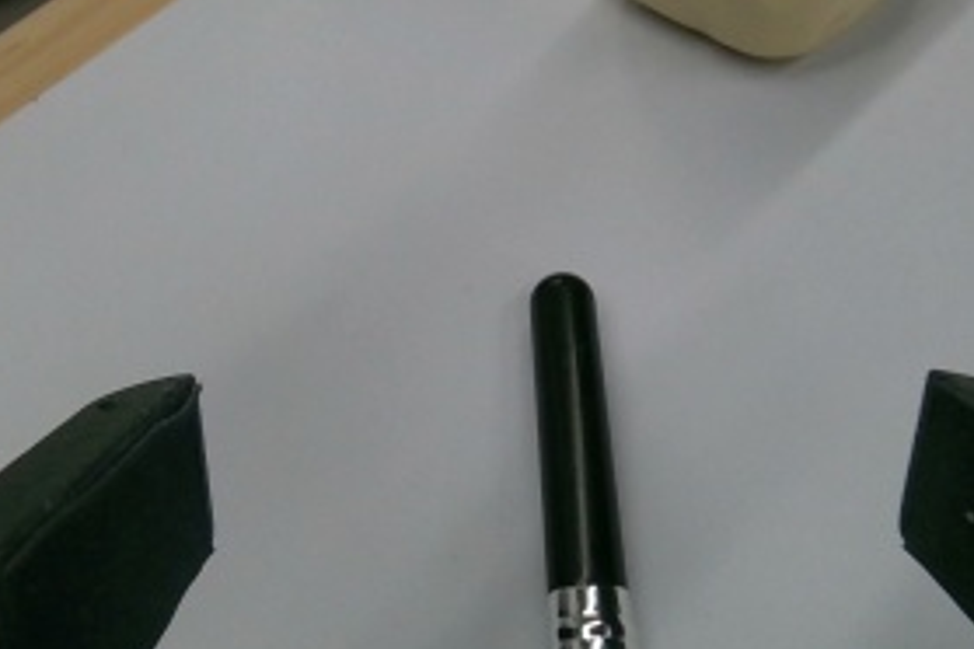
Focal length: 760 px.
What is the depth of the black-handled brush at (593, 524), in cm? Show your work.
Actual span ≈ 1.5 cm
Edge pixels: (546, 528), (619, 523)
Apparent span = sqrt((619 - 546)^2 + (528 - 523)^2) = 73 px
Distance = focal length * actual span / apparent span = 760 * 1.5 / 73 = 15.6 cm
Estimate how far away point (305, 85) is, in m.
0.264
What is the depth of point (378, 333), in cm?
21.0
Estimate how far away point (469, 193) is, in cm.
22.7
